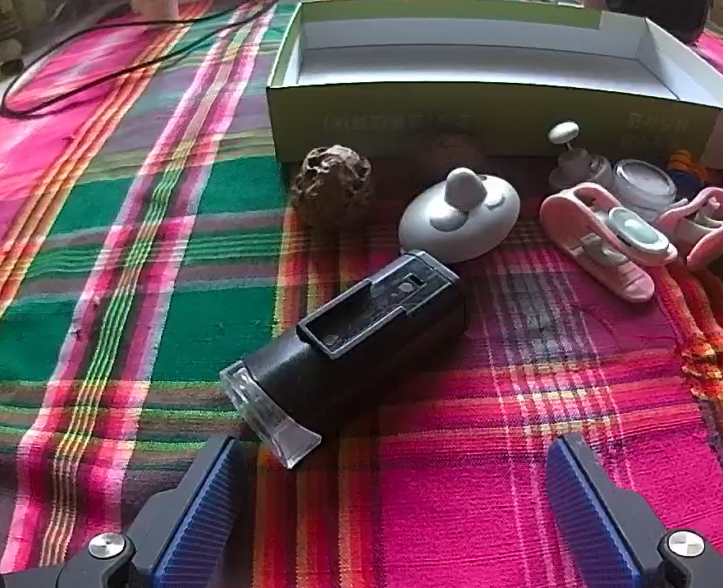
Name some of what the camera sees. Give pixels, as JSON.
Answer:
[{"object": "shallow green-and-white cardboard box", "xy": [505, 80]}, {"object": "clear lens", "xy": [282, 429]}]

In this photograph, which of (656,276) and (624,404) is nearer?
(624,404)

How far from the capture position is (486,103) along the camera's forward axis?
186mm

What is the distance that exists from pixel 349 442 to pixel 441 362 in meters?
0.035

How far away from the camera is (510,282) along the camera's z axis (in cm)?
15.9

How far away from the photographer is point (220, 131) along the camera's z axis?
0.235 m

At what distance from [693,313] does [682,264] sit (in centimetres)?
2.4

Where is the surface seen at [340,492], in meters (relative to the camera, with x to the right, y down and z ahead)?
(-0.005, 0.047, 0.114)

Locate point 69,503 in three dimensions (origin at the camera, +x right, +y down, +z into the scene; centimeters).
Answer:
(-8.1, 5.6, 11.3)

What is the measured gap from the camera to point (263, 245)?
0.582 feet

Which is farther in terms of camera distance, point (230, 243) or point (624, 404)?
point (230, 243)

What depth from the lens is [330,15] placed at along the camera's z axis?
288mm

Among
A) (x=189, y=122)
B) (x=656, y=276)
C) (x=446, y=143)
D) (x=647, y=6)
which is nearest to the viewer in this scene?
(x=656, y=276)

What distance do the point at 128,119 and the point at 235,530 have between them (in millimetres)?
243

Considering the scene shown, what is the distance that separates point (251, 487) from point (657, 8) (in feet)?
1.458

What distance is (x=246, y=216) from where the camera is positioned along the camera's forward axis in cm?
18.9

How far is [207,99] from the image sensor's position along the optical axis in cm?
26.6

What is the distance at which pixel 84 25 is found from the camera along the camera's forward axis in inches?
18.60
